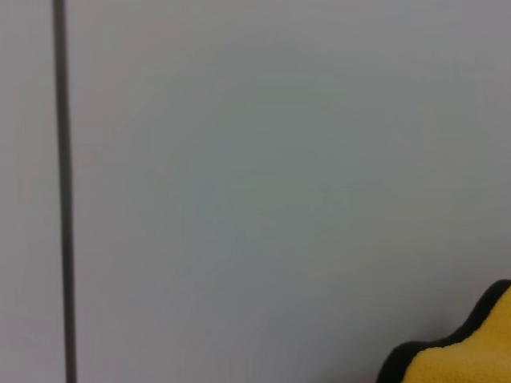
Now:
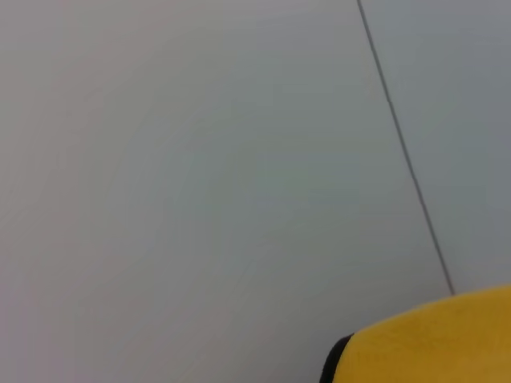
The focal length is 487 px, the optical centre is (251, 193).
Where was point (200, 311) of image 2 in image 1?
[366, 197]
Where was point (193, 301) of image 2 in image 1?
[364, 186]
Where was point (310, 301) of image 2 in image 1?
[463, 231]
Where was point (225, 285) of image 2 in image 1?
[398, 184]
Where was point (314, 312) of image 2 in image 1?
[461, 242]
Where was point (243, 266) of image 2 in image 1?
[421, 173]
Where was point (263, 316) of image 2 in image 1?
[417, 226]
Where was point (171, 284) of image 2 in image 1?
[351, 163]
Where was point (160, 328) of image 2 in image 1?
[325, 198]
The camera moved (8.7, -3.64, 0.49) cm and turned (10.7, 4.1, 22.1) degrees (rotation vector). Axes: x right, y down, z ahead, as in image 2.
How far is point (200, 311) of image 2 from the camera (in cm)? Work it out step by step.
Same point in image 1: (366, 197)
Lens distortion: small
Corrected for the turn = (366, 197) rotated by (-10.7, -4.1, -22.1) degrees = (342, 249)
Parallax in x = 342 - 200 = 142 px
Pixels from centre = 342 - 251 = 91 px
Depth = (focal length * move right - pixels from centre * move ahead) / parallax = (487 * 8.7 - 91 * 0.49) / 142 = (4236.9 - 44.59) / 142 = 4192.31 / 142 = 29.5 cm
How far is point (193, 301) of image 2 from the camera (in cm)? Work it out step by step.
Same point in image 1: (364, 186)
Lens distortion: small
Corrected for the turn = (364, 186) rotated by (-10.7, -4.1, -22.1) degrees = (336, 240)
Parallax in x = 336 - 193 = 143 px
Pixels from centre = 336 - 251 = 85 px
Depth = (focal length * move right - pixels from centre * move ahead) / parallax = (487 * 8.7 - 85 * 0.49) / 143 = (4236.9 - 41.65) / 143 = 4195.25 / 143 = 29.3 cm
